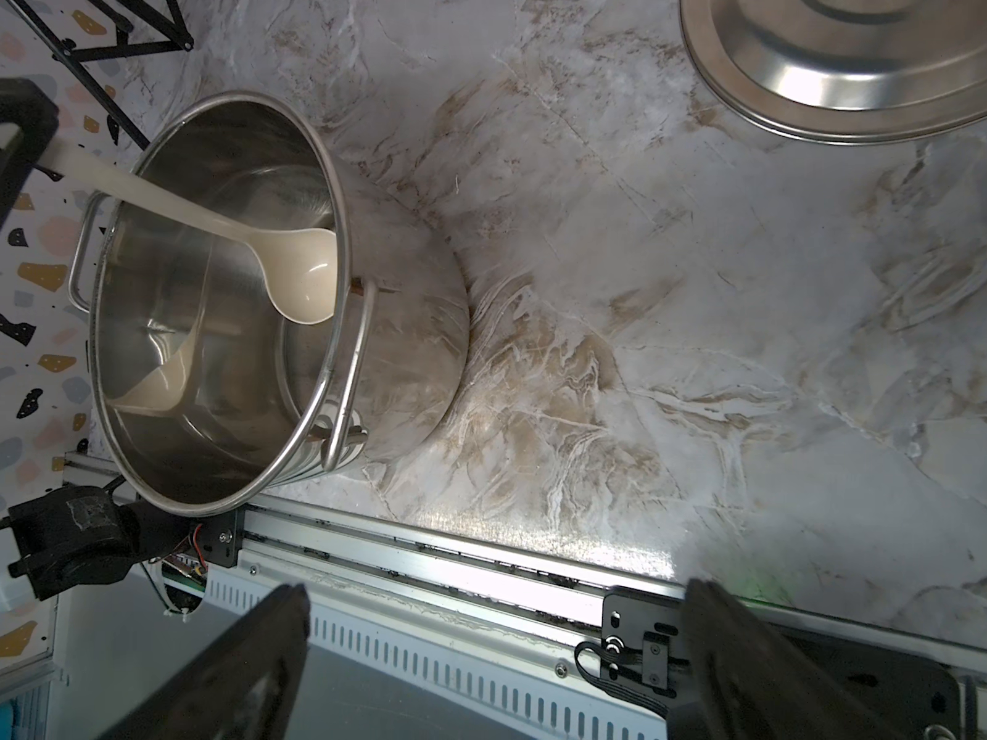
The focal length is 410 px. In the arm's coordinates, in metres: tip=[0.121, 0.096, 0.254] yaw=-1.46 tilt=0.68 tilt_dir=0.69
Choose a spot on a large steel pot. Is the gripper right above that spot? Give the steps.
Large steel pot: at (404, 308)
Where the gripper would land: (632, 469)
Offset right in the picture ≈ -0.126 m
Offset up in the picture ≈ 0.103 m
Picture right, in the arm's axes = (cos(yaw), sin(yaw)) = (cos(-1.46), sin(-1.46)) = (0.111, -0.994)
Picture up, in the arm's axes = (-sin(yaw), cos(yaw)) = (0.994, 0.111)
Move = offset right × picture right + offset up × picture up = -0.126 × (0.111, -0.994) + 0.103 × (0.994, 0.111) = (0.088, 0.137) m
Goal = tip + move = (0.121, 0.096) + (0.088, 0.137) = (0.209, 0.233) m
Distance to move = √(0.088² + 0.137²) = 0.163 m
Lined up (within 0.02 m)? 0.163 ≥ 0.02, so no
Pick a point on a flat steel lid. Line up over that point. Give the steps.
Flat steel lid: at (876, 76)
Where the gripper would land: (632, 469)
Offset right in the picture ≈ 0.158 m
Offset up in the picture ≈ 0.241 m
Picture right, in the arm's axes = (cos(yaw), sin(yaw)) = (cos(-1.46), sin(-1.46)) = (0.111, -0.994)
Picture up, in the arm's axes = (-sin(yaw), cos(yaw)) = (0.994, 0.111)
Move = offset right × picture right + offset up × picture up = 0.158 × (0.111, -0.994) + 0.241 × (0.994, 0.111) = (0.257, -0.130) m
Goal = tip + move = (0.121, 0.096) + (0.257, -0.130) = (0.378, -0.034) m
Distance to move = √(0.257² + (-0.130)²) = 0.288 m
Already lined up (within 0.02 m)? 0.288 ≥ 0.02, so no
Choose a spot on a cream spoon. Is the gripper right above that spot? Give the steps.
Cream spoon: at (301, 268)
Where the gripper would land: (632, 469)
Offset right in the picture ≈ -0.258 m
Offset up in the picture ≈ 0.152 m
Picture right, in the arm's axes = (cos(yaw), sin(yaw)) = (cos(-1.46), sin(-1.46)) = (0.111, -0.994)
Picture up, in the arm's axes = (-sin(yaw), cos(yaw)) = (0.994, 0.111)
Move = offset right × picture right + offset up × picture up = -0.258 × (0.111, -0.994) + 0.152 × (0.994, 0.111) = (0.122, 0.273) m
Goal = tip + move = (0.121, 0.096) + (0.122, 0.273) = (0.243, 0.369) m
Distance to move = √(0.122² + 0.273²) = 0.299 m
Lined up (within 0.02 m)? 0.299 ≥ 0.02, so no
